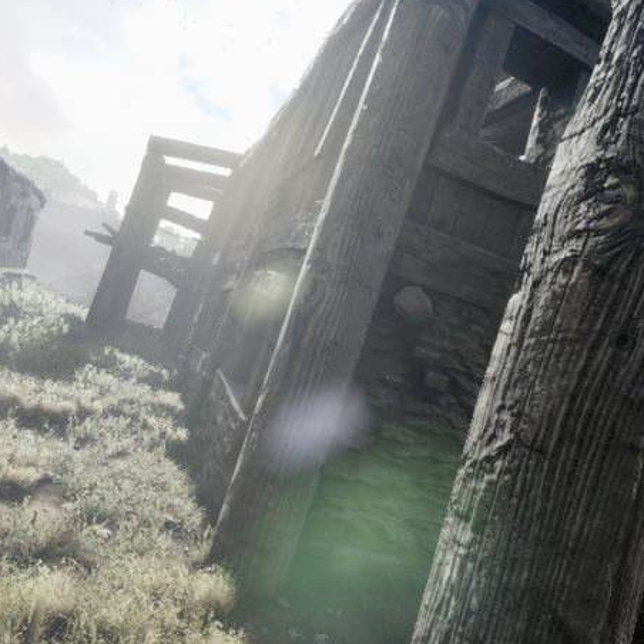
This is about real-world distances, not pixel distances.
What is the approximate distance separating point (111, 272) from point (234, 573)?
1044 centimetres

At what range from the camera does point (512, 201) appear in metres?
3.61

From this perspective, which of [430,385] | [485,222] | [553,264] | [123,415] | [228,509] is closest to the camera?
[553,264]

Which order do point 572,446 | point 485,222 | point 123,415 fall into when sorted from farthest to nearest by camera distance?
point 123,415
point 485,222
point 572,446

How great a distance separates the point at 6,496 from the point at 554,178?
135 inches

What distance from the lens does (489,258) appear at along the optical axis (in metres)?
3.58

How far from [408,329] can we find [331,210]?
1.05m

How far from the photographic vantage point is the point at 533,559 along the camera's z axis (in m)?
0.95

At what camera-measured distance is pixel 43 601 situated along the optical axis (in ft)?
6.10

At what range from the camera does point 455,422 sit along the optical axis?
357 cm

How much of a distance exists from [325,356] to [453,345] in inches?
48.5

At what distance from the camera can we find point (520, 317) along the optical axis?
3.93 feet

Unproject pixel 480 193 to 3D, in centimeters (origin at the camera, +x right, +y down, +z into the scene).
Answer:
(119, -96, 361)

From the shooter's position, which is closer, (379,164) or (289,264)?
(379,164)

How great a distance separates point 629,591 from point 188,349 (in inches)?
276

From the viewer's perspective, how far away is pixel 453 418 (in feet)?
11.7

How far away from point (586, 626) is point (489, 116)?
678cm

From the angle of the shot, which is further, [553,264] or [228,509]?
[228,509]

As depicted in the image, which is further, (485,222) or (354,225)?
(485,222)

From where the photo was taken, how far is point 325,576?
3014 mm

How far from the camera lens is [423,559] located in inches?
136

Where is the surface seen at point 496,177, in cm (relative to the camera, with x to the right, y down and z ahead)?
(127, -105, 352)

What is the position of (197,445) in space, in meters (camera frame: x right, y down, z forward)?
(-1.28, 1.26, 4.51)
